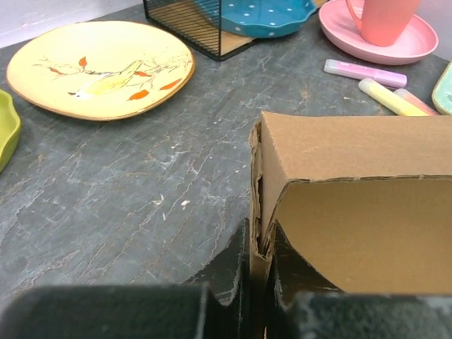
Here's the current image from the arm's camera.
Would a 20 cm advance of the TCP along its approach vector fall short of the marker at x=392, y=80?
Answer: Yep.
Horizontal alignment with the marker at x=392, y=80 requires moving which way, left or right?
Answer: Right.
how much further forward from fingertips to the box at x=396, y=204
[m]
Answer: 0.028 m.
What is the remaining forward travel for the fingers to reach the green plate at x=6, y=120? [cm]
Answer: 17.9 cm.
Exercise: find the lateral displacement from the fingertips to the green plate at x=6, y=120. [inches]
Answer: Left: 10.2 in.
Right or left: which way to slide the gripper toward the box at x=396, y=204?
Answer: Right.
